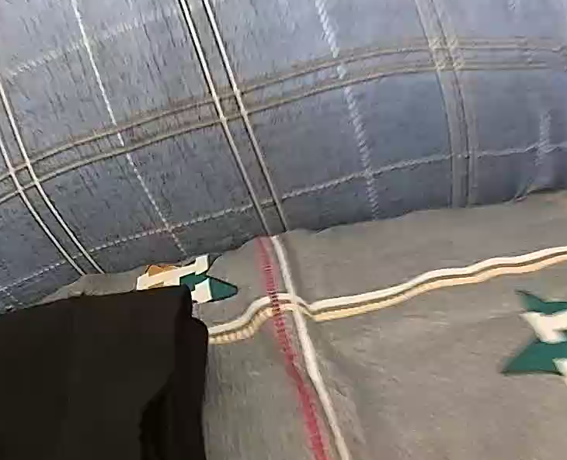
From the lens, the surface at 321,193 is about 353 mm away.
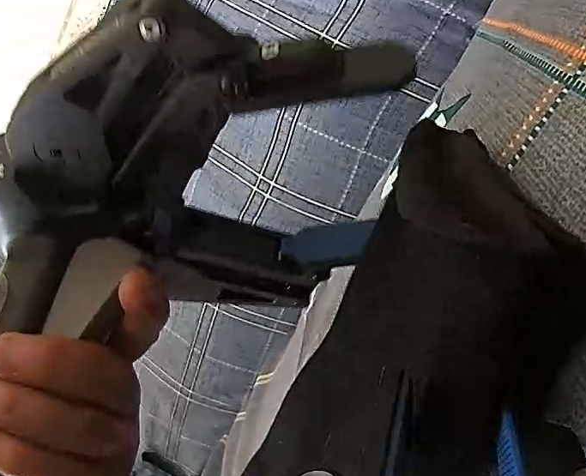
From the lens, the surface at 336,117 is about 503 mm away.
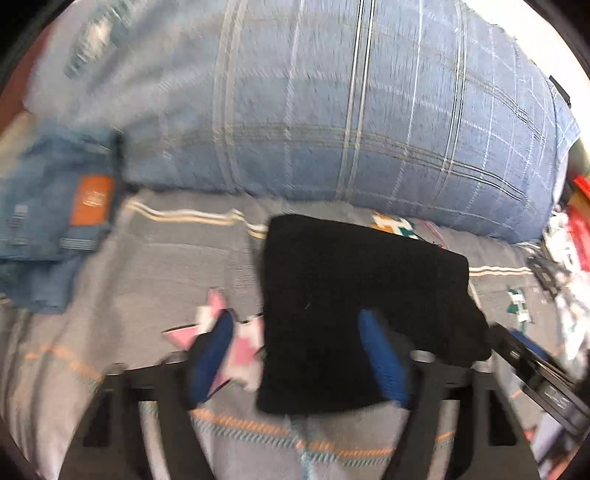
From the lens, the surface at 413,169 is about 308 mm away.
